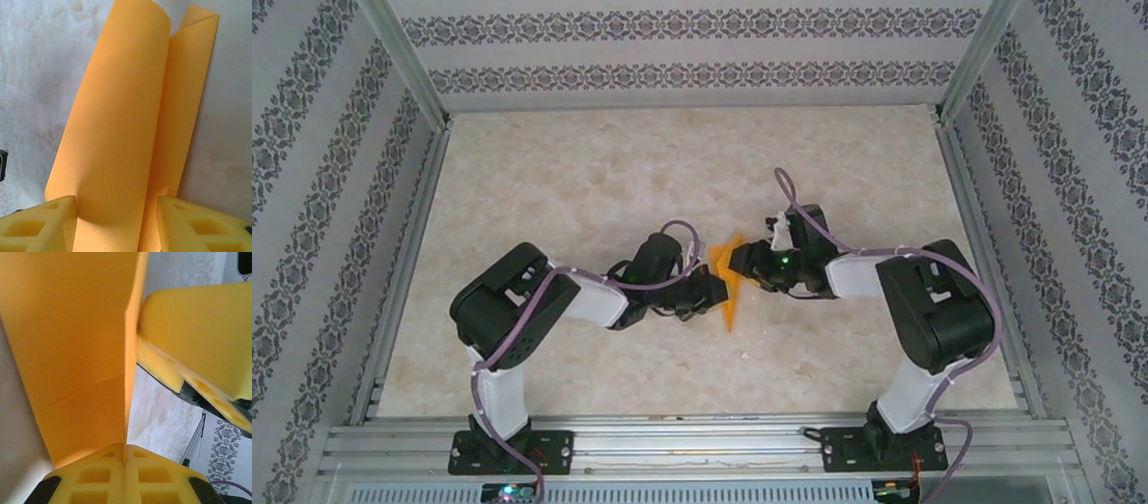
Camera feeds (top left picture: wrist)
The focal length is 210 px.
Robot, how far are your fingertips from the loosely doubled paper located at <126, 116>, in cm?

4.1 centimeters

